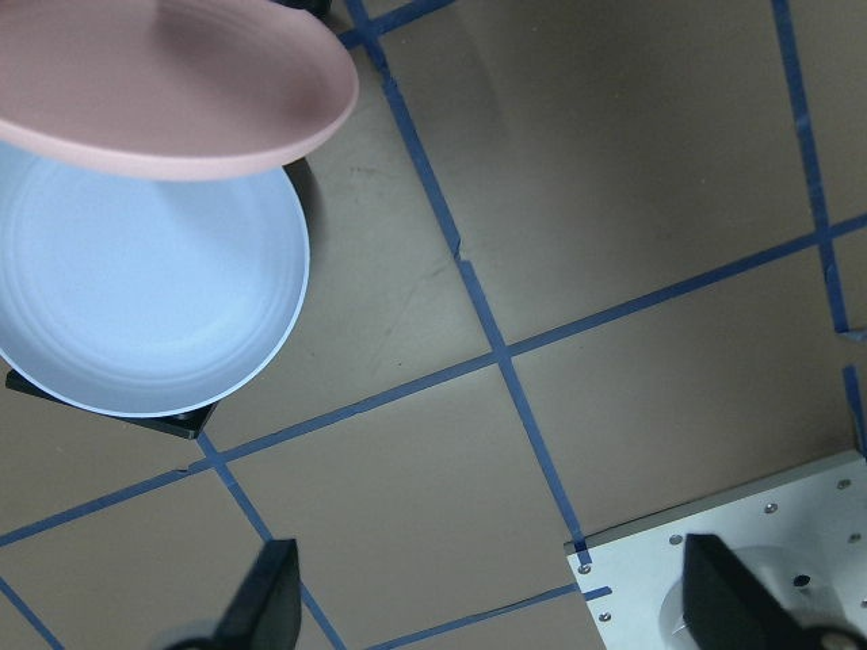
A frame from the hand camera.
Would you say the round pink plate seen at x=152, y=88 is less than 0.2 m from the gripper's fingertips? Yes or no?
=> No
